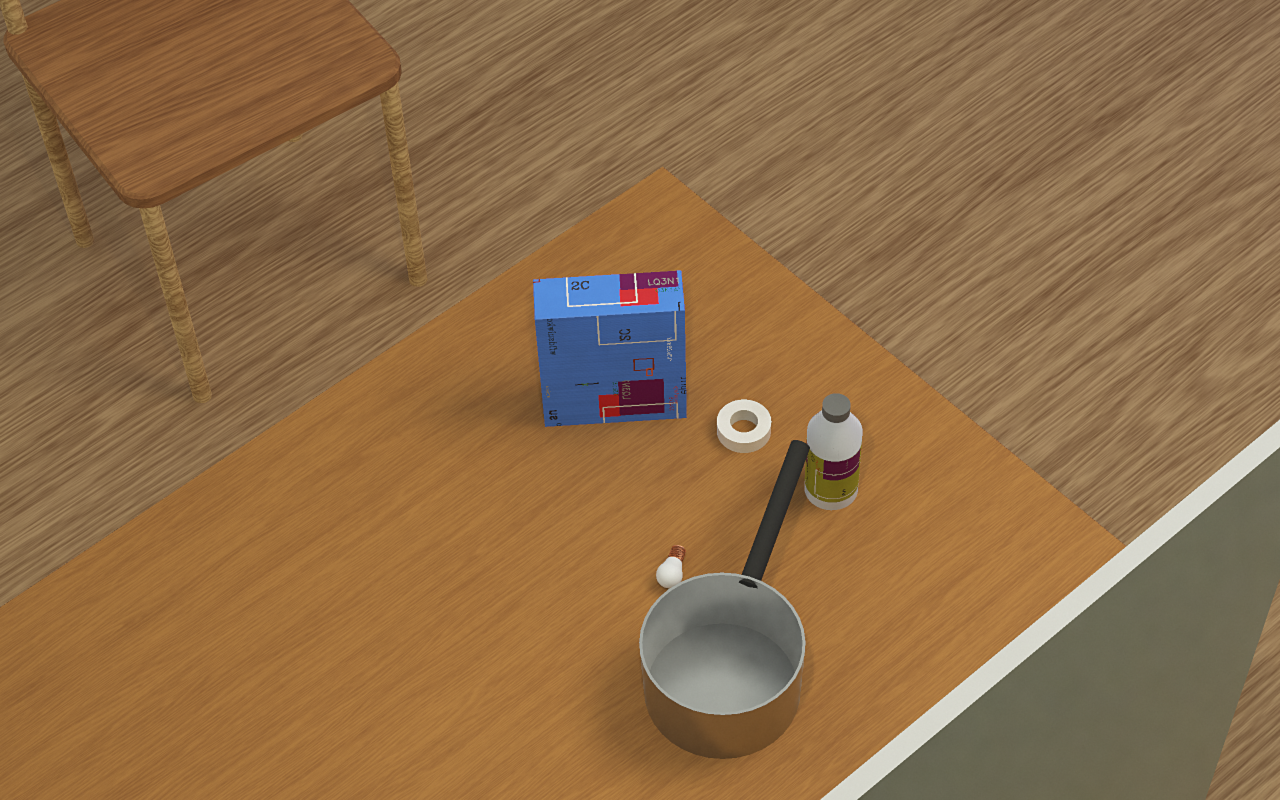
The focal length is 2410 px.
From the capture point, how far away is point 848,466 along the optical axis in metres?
2.621

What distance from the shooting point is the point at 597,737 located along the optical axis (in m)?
2.514

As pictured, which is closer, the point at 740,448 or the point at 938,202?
the point at 740,448

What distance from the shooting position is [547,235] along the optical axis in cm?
377.5

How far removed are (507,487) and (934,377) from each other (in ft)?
3.480

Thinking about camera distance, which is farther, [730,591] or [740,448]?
[740,448]

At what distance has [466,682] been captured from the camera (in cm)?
255.8

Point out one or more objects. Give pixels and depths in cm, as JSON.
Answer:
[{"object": "bottle", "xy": [833, 455], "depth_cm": 259.8}]

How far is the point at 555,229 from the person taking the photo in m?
3.782

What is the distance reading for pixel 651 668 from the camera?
2.558 metres

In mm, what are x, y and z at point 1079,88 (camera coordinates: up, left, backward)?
(508, -717, -3938)

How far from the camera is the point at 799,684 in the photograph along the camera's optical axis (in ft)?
8.135

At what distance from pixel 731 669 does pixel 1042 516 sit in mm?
398

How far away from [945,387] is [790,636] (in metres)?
1.118

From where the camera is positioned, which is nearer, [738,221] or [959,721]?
[959,721]

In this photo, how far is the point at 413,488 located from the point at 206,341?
1049mm

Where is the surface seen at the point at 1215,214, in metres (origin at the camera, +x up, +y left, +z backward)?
(0.289, -0.898, -3.765)

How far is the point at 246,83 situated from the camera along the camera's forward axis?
3348mm
